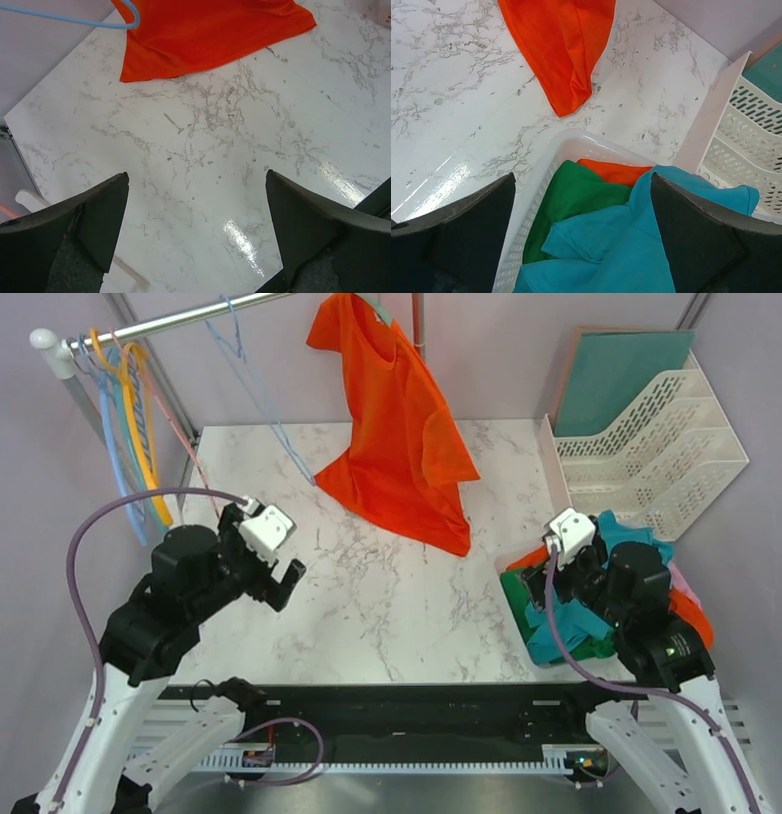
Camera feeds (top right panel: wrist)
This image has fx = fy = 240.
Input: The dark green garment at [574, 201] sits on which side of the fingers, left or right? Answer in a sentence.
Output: The dark green garment at [574, 201] lies to the gripper's left.
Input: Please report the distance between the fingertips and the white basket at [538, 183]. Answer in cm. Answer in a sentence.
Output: The Euclidean distance from the gripper fingertips to the white basket at [538, 183] is 15.5 cm.
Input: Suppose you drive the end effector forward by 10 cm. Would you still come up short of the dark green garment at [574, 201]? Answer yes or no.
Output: No
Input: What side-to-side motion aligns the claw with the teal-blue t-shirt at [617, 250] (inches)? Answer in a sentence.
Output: The side-to-side move that centers the gripper on the teal-blue t-shirt at [617, 250] is 1.4 in to the right.
